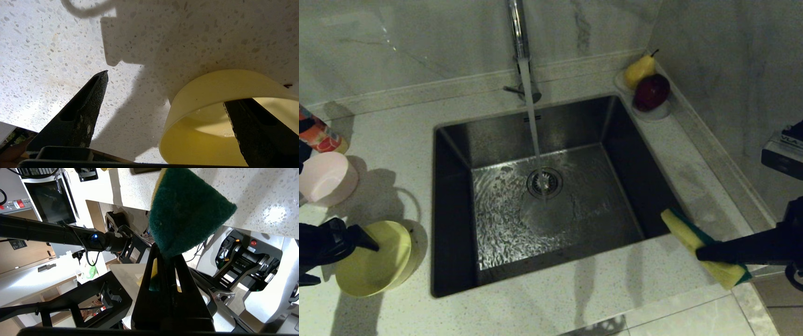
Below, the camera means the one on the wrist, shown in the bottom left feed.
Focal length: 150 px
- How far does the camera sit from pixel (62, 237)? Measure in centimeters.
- Approximately 48.7 centimeters.
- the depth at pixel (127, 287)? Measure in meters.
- 0.297 meters.
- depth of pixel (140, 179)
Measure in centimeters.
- Roughly 42.6 centimeters.
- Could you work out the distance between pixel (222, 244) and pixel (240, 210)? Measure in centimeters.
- About 82.4 centimeters apart.
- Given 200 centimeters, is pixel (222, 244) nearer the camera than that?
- Yep
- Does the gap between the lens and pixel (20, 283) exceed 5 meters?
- Nope
